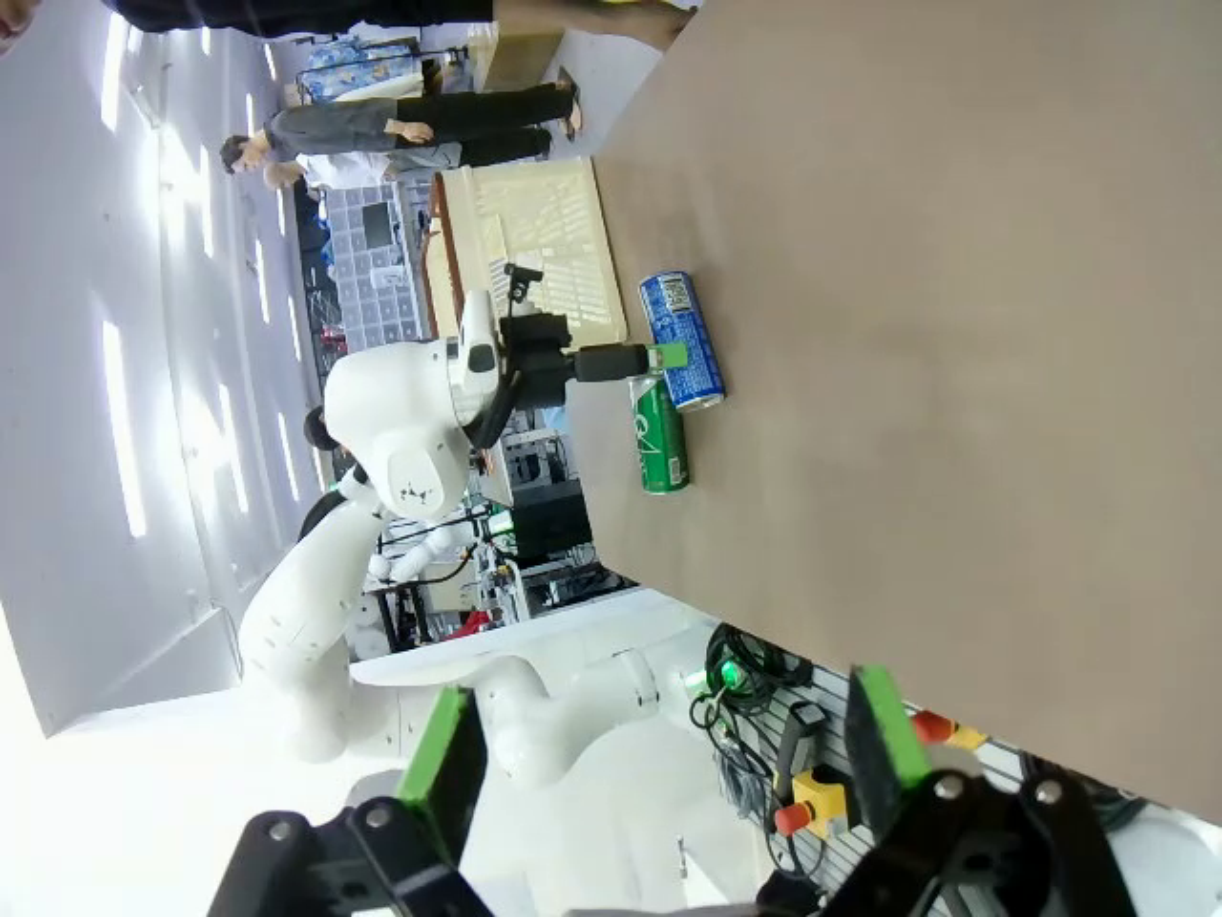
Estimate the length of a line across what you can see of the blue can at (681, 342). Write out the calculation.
Real size ~ 13.4 cm
Opposite edges: (660, 273), (702, 406)
Size in the image = sqrt((702 - 660)**2 + (406 - 273)**2) = 139 px
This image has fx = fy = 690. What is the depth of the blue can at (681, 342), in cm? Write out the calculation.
Depth = focal length * real size / size in the image = 690 * 13.4 / 139 = 66.5 cm
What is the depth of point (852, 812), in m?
0.745
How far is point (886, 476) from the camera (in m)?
0.428
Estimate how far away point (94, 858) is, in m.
1.461
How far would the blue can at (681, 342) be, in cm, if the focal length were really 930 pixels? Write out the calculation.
Depth = focal length * real size / size in the image = 930 * 13.4 / 139 = 89.7 cm
